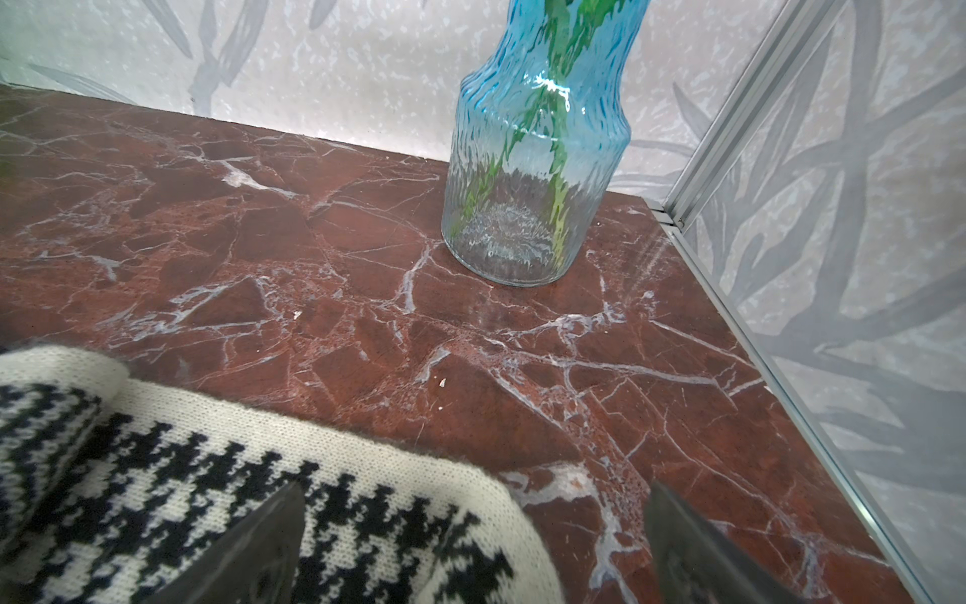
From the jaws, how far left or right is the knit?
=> 14.8 cm to the left
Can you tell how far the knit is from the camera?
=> About 14.8 cm
